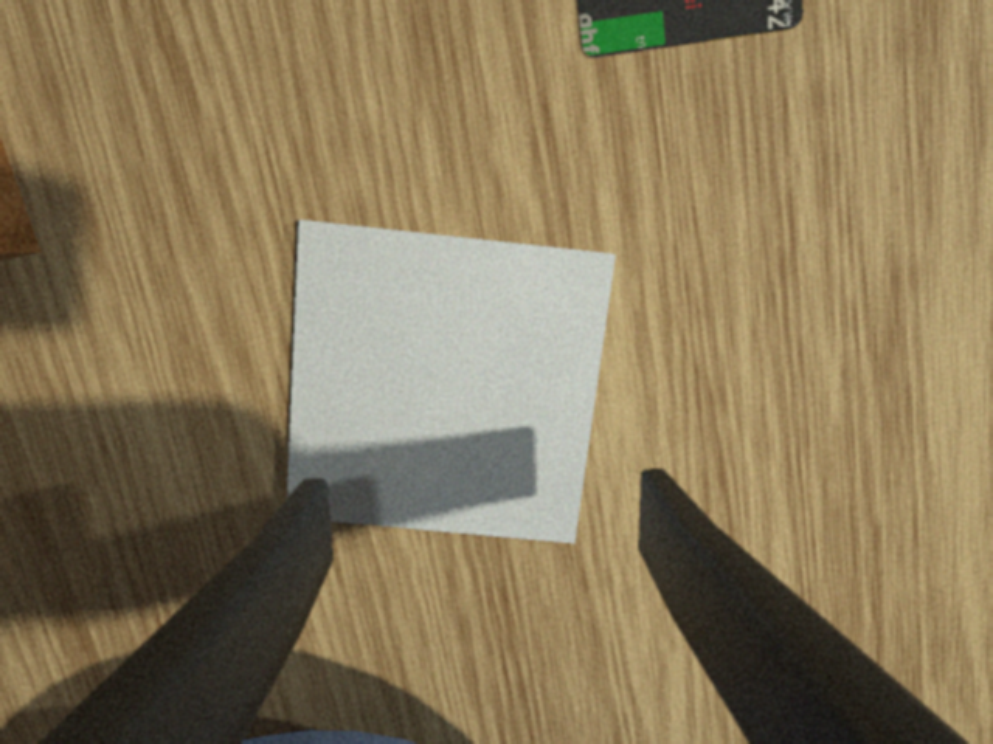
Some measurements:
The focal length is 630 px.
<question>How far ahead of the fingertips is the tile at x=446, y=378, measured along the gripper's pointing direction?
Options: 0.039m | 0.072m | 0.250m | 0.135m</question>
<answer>0.039m</answer>
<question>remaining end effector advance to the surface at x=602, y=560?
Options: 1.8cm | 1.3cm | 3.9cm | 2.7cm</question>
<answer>3.9cm</answer>
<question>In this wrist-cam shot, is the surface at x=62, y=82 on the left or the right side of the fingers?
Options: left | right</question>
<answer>left</answer>
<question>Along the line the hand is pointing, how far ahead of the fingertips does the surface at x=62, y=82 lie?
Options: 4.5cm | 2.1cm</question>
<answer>4.5cm</answer>
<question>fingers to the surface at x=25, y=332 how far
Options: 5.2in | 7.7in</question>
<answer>5.2in</answer>
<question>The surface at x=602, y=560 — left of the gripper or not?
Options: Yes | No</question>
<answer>No</answer>
